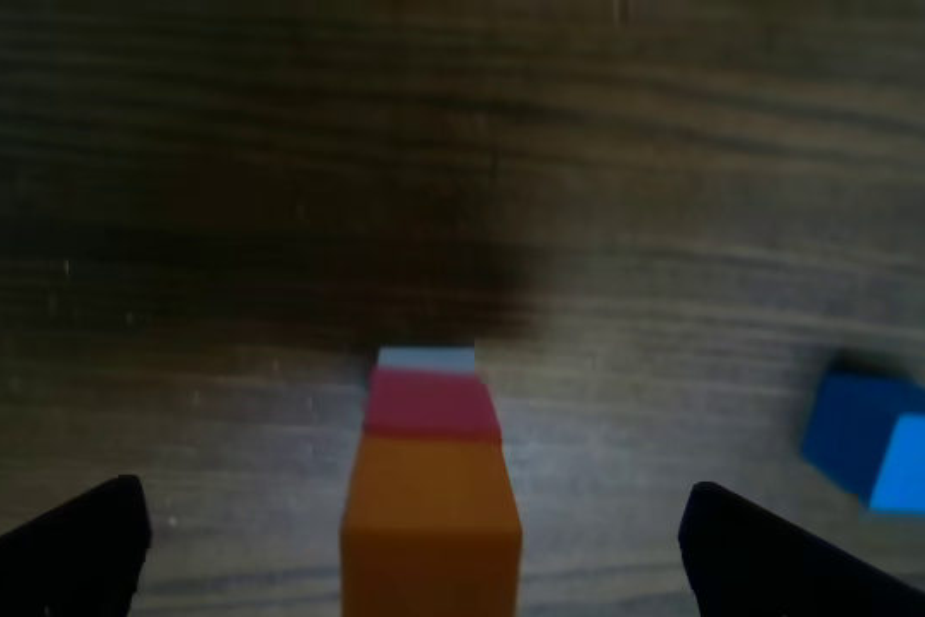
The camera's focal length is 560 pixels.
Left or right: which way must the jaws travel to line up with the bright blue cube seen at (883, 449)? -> Right.
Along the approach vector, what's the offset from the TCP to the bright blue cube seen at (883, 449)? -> 4.1cm.
